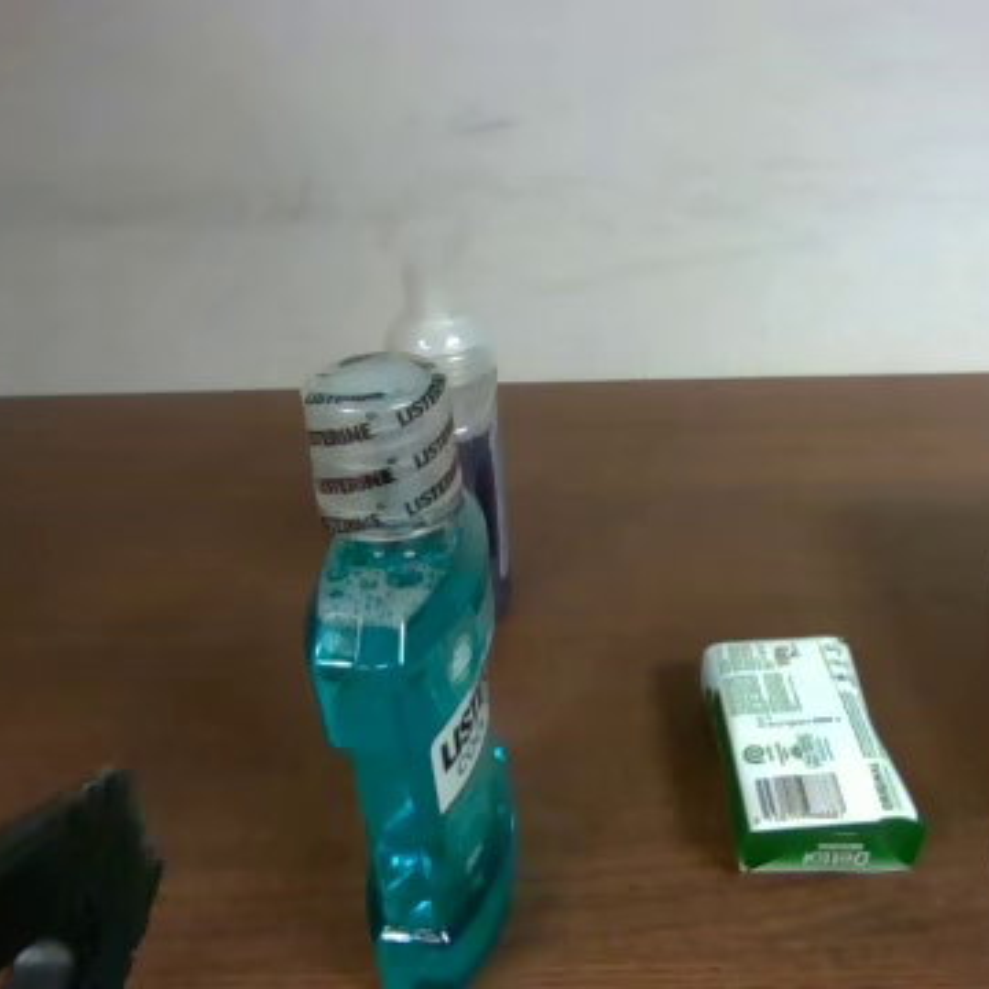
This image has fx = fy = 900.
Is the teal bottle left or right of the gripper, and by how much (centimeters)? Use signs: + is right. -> -3.9
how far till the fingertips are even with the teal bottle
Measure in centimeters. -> 8.6
